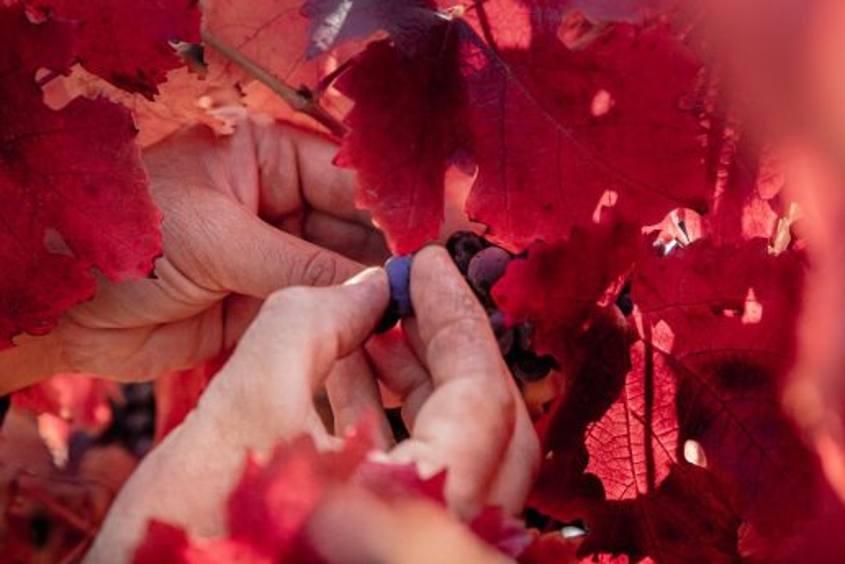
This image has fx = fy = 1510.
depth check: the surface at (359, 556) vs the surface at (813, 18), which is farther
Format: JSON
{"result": "surface at (813, 18)"}
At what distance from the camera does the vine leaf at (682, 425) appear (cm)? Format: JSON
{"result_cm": 34.5}
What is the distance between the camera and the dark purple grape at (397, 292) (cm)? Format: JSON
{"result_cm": 35.4}
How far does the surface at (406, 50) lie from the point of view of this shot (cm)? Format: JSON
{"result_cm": 33.5}
